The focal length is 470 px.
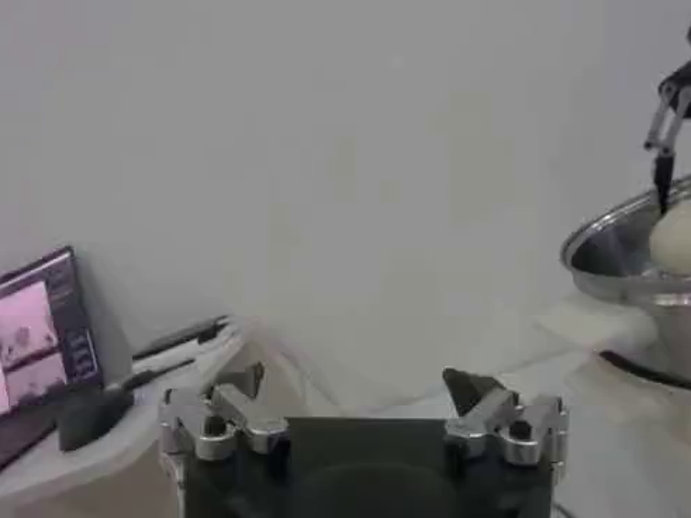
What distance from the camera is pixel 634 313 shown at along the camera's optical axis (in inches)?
11.77

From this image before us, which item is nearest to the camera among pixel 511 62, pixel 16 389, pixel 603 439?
pixel 603 439

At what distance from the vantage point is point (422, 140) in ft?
2.169

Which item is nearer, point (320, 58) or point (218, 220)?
point (320, 58)

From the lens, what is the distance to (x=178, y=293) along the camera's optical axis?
2.558 ft

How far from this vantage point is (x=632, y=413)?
0.317m

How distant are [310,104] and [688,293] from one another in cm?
53.9

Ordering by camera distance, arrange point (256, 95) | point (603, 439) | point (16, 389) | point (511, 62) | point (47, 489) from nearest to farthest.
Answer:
point (47, 489)
point (603, 439)
point (511, 62)
point (256, 95)
point (16, 389)

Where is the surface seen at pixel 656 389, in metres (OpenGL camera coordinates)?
(0.205, -0.086, -0.310)

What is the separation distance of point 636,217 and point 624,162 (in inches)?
8.19

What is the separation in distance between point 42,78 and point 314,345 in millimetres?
623

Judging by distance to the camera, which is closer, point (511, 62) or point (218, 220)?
point (511, 62)

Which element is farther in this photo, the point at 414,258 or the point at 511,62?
the point at 414,258

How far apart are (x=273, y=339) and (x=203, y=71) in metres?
0.436

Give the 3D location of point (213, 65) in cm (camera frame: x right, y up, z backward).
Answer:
(-19.9, 29.0, -68.9)

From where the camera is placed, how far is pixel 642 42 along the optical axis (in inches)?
23.01

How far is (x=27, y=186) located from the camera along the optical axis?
0.783 metres

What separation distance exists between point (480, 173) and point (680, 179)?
25.1cm

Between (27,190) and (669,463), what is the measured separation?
3.098 feet

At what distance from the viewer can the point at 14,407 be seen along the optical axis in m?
0.772

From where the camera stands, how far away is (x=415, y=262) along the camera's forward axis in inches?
27.64

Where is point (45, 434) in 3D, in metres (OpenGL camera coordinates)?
(-0.401, -0.234, -0.603)

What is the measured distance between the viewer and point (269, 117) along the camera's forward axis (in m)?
0.692
